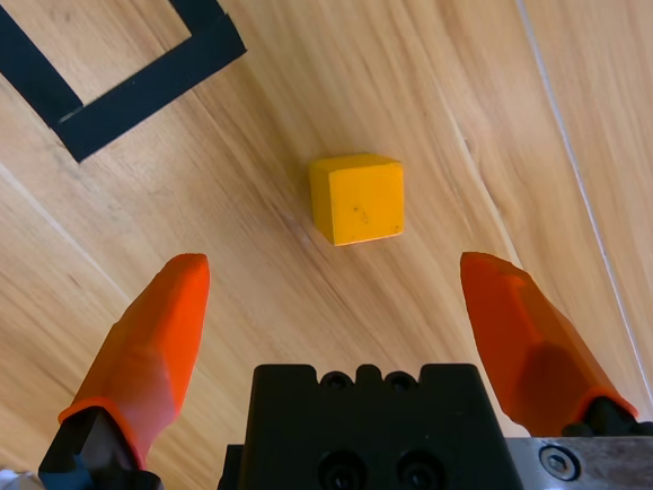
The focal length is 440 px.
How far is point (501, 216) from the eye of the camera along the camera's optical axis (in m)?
0.305

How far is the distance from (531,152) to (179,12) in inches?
9.10

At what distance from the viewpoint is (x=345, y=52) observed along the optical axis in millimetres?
241

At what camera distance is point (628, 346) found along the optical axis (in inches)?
15.31

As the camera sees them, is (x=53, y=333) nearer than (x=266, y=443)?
No

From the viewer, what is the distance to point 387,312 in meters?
0.300

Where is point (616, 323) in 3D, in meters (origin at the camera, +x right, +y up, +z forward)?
(0.245, -0.066, 0.375)

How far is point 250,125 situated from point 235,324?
0.386 ft

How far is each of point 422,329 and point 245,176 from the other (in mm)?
164

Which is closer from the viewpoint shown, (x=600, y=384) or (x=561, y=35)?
(x=600, y=384)

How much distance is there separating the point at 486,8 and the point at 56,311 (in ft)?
0.973

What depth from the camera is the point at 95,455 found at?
0.076 metres

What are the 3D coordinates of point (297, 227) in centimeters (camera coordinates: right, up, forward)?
(-1.7, 1.0, 26.2)

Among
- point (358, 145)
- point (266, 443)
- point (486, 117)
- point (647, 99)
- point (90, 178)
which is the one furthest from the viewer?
point (647, 99)

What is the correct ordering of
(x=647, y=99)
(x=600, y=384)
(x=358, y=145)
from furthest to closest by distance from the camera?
(x=647, y=99) → (x=358, y=145) → (x=600, y=384)

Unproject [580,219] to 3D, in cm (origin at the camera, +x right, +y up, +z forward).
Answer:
(18.7, 1.9, 32.8)

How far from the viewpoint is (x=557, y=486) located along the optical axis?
72mm

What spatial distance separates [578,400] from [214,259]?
19.9cm

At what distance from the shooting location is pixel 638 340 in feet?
1.283

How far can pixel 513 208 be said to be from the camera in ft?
1.004

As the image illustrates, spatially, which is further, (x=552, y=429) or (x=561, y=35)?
(x=561, y=35)

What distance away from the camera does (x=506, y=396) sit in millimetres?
116

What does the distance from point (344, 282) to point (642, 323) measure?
0.285 meters
